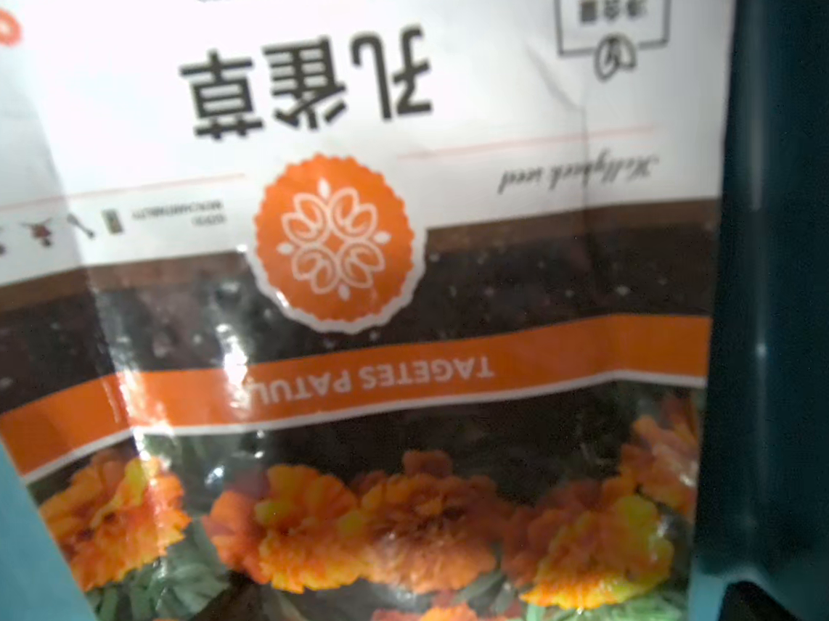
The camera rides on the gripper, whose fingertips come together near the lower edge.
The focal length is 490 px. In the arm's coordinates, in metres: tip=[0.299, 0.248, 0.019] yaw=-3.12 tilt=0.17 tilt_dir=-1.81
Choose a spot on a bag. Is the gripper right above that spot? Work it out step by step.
Bag: pixel (335, 362)
Going straight down, the gripper lands at: (483, 607)
Gap right in the picture ≈ -0.024 m
Gap up in the picture ≈ 0.050 m
Picture right, in the arm's axes = (cos(yaw), sin(yaw)) = (cos(-3.12), sin(-3.12)) = (-1.000, -0.022)
Picture up, in the arm's axes = (-sin(yaw), cos(yaw)) = (0.022, -1.000)
Move = gap right × picture right + gap up × picture up = -0.024 × (-1.000, -0.022) + 0.050 × (0.022, -1.000) = (0.025, -0.049) m
New position = tip + move = (0.299, 0.248) + (0.025, -0.049) = (0.324, 0.199) m
Length of the move = √(0.025² + (-0.049)²) = 0.055 m
Lined up (within 0.02 m)? 0.055 ≥ 0.02, so no
